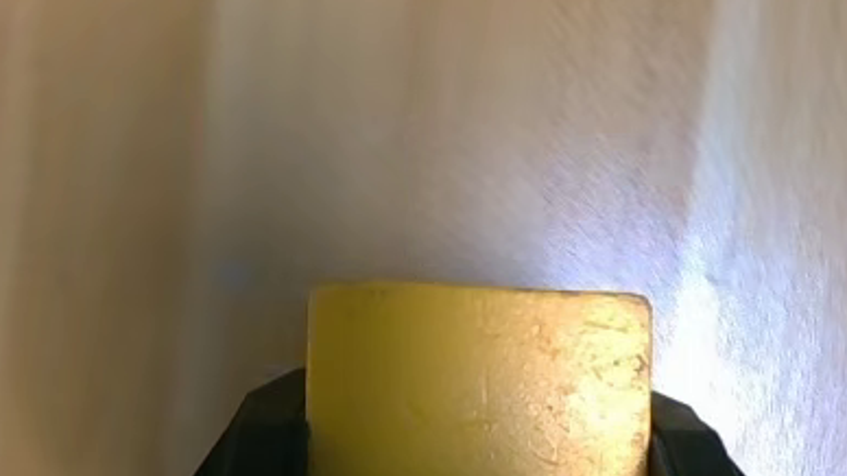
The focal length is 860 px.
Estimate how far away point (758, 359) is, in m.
0.133
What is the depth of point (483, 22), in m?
0.137
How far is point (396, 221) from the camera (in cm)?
13.7
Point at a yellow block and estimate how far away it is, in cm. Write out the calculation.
Position in the image: (474, 450)
Edges: (307, 449), (648, 465)
Size in pixels = sqrt((648 - 307)^2 + (465 - 449)^2) = 341 px
Real size ≈ 3.8 cm
Depth = focal length * real size / size in pixels = 860 * 3.8 / 341 = 9.6 cm
